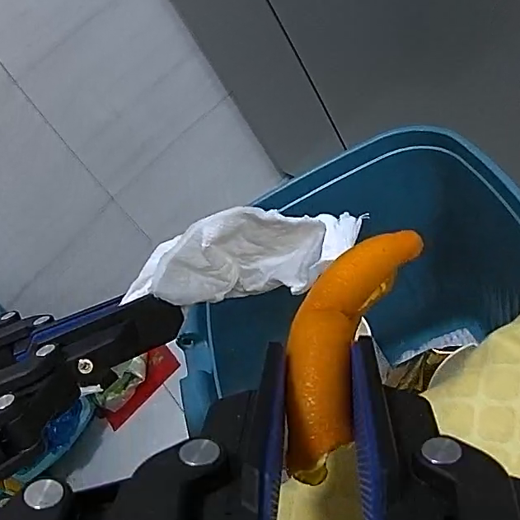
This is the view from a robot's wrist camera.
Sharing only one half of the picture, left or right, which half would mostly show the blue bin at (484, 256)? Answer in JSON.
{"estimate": "right"}
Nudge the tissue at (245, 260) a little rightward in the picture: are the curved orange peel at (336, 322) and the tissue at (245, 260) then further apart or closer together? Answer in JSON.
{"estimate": "closer together"}
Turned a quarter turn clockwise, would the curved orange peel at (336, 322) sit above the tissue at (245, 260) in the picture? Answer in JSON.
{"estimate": "no"}
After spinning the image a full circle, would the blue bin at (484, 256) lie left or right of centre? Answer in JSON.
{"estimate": "right"}
